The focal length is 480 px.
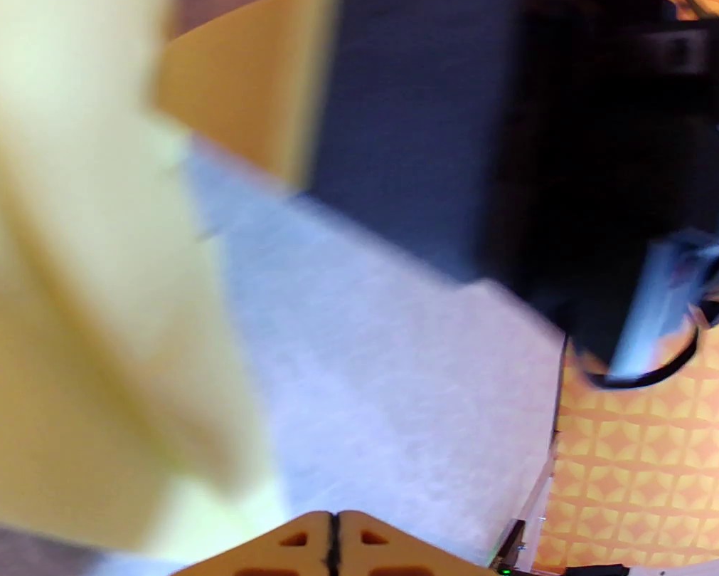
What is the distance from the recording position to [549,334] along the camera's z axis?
462 mm

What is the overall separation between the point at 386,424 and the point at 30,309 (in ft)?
0.45

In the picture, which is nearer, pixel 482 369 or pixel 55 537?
pixel 55 537

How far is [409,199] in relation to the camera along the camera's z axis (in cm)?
7.4

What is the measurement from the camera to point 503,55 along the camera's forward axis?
69 mm

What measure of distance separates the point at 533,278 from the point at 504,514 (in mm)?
387

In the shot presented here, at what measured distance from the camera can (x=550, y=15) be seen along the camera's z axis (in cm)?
7.1

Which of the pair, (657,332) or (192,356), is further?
(192,356)

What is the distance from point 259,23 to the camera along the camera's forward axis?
66mm

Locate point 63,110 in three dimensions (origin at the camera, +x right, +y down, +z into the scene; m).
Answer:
(-0.053, -0.032, 0.069)

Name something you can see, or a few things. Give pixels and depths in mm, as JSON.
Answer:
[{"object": "paper", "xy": [8, 186], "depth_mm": 62}]

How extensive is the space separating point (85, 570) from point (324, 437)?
8.5cm

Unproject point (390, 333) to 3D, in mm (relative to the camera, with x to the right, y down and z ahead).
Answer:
(12, 17, 175)

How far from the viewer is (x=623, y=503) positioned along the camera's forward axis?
58.6cm

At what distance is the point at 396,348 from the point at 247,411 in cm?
7.6

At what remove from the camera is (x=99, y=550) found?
0.08m

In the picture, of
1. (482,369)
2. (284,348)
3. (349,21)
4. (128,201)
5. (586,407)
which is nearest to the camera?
(349,21)

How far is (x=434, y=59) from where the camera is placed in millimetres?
67
